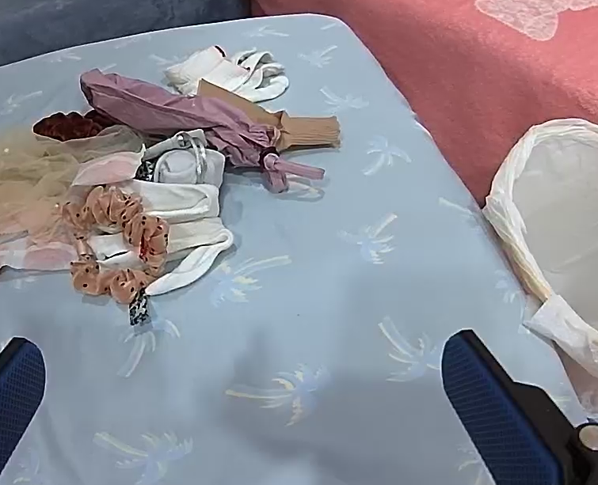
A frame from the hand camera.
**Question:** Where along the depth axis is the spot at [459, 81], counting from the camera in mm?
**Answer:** 535 mm

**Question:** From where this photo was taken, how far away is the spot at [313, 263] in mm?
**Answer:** 330 mm

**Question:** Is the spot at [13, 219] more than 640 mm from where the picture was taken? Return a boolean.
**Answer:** false

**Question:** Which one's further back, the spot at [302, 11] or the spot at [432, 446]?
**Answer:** the spot at [302, 11]

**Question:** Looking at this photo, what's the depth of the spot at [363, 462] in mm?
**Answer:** 247 mm

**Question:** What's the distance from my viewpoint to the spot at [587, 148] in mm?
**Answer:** 416 mm

